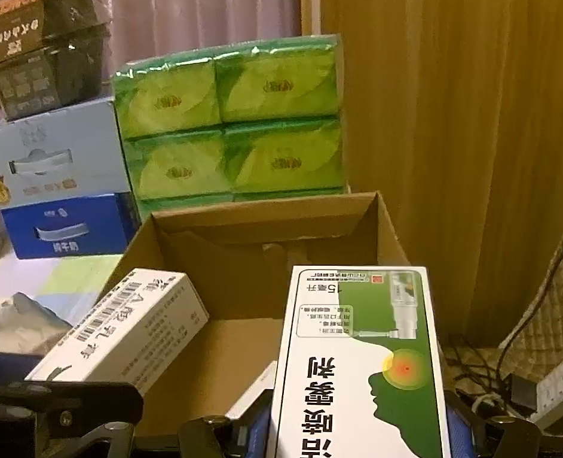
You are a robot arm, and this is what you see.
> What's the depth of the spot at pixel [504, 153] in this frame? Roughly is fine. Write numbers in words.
Sixty-seven centimetres
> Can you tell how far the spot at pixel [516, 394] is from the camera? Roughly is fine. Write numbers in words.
Sixty centimetres
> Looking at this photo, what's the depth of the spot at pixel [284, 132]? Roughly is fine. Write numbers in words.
Forty-seven centimetres
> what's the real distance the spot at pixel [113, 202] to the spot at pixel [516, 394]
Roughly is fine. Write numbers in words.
Sixty-six centimetres
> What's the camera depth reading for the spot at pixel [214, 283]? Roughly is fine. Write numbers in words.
Forty-two centimetres
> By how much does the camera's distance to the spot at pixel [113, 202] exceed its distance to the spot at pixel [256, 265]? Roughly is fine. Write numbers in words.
Fifteen centimetres
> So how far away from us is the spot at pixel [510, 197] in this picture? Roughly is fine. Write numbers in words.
Seventy-one centimetres
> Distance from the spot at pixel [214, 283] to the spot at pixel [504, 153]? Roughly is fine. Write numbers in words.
Fifty-three centimetres
